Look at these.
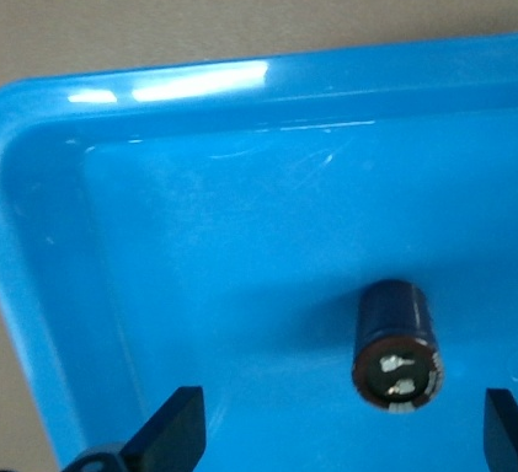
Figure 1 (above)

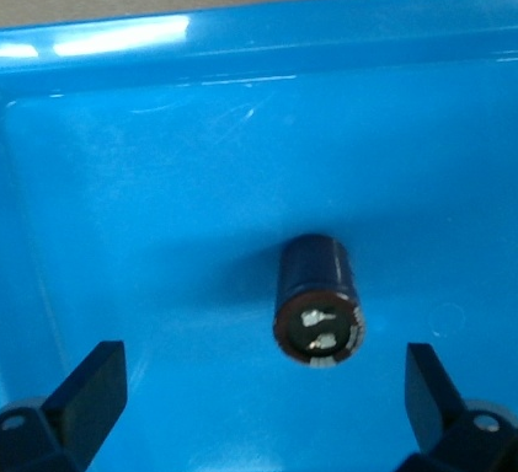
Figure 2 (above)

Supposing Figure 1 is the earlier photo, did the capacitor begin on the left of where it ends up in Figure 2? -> No.
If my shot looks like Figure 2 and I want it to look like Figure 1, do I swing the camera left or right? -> Left.
